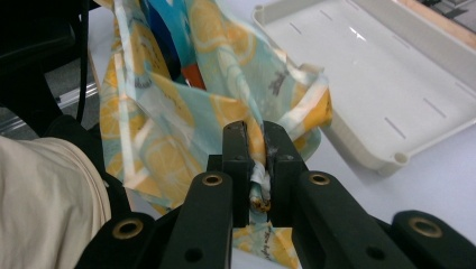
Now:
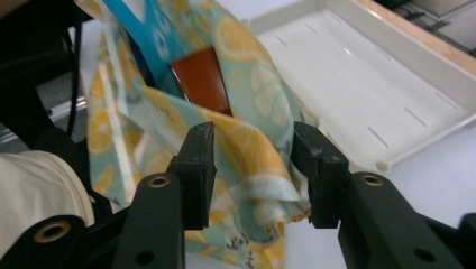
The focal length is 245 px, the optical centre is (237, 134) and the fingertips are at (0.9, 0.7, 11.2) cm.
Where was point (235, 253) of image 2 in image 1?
[251, 241]
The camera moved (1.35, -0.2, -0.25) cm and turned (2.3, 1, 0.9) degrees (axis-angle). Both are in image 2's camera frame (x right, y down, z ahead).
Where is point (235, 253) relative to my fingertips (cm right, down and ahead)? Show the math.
Match in image 1: (251, 241)
Lens distortion: small
Corrected for the turn = (251, 241) rotated by (-2.3, -1, -0.9) degrees = (249, 253)
Shift in x = 249 - 235 = 14 px
Pixels from centre = 249 - 237 = 12 px
Depth = (focal length · move right - pixels from centre · move ahead) / shift = (245 · 1.35 - 12 · (-0.25)) / 14 = (330.75 - (-3)) / 14 = 333.75 / 14 = 23.8 cm
Right of the camera ≈ -0.2 cm
Down from the camera ≈ 11.8 cm
Offset = (right, down, depth) - fingertips = (-0.2, 11.8, 23.8) - (0.9, 0.7, 11.2) = (-1.1, 11.1, 12.6) cm
Between the fingers? no
